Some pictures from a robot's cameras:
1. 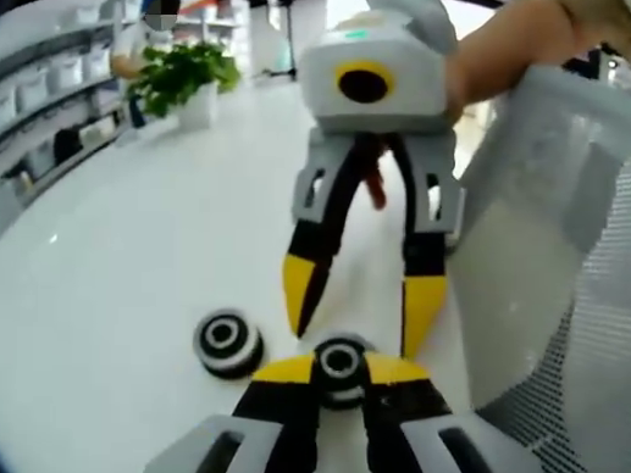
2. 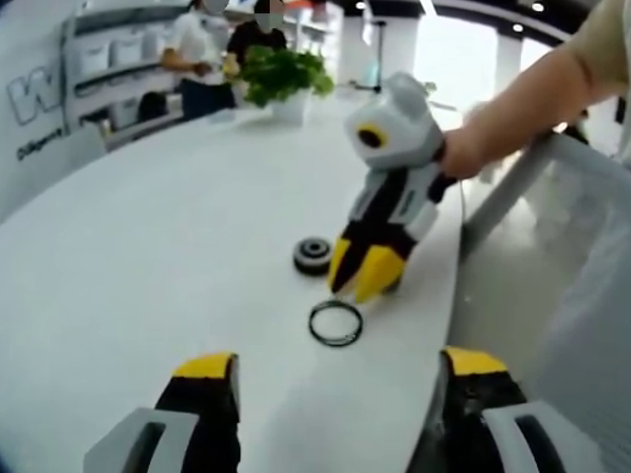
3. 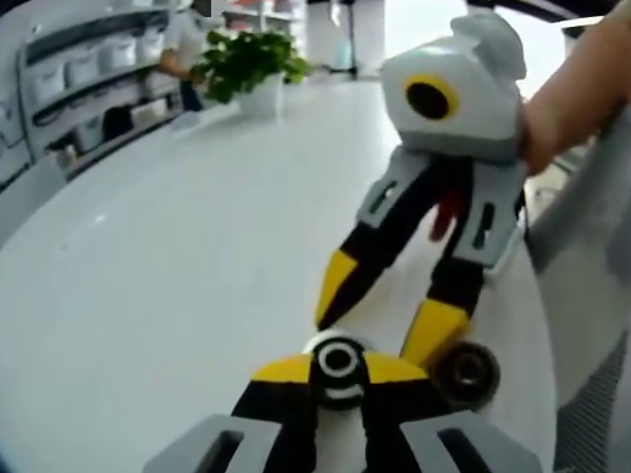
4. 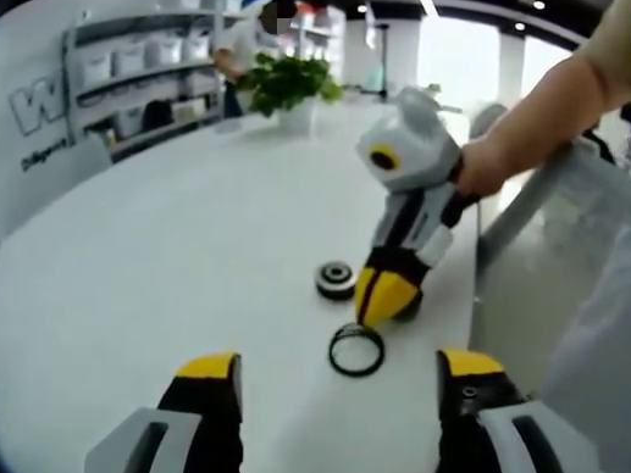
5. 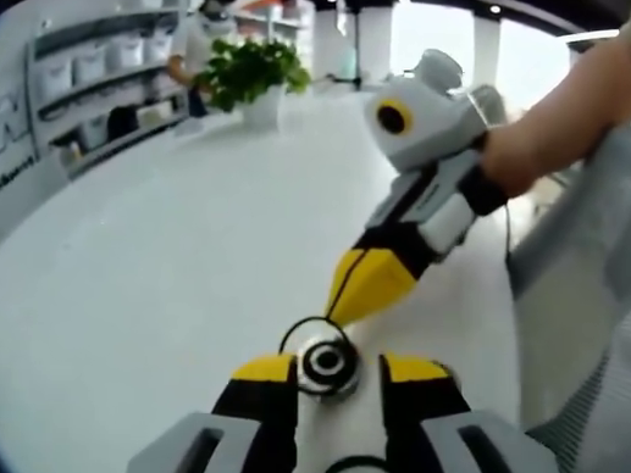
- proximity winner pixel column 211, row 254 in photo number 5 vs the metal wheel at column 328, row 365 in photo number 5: metal wheel at column 328, row 365 in photo number 5
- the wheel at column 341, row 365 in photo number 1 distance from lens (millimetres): 122
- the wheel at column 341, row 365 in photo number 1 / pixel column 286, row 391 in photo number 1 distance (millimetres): 53
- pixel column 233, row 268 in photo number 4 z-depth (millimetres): 294
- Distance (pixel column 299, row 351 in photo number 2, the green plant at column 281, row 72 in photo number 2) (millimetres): 841
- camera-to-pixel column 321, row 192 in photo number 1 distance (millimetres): 153
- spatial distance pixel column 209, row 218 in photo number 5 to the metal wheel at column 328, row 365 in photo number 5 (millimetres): 253
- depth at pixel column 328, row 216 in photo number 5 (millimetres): 305
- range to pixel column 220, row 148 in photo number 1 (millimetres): 482
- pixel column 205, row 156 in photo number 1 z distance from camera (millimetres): 449
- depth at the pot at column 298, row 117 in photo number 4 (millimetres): 838
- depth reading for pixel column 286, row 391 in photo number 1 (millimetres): 76
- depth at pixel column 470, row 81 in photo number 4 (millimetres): 3591
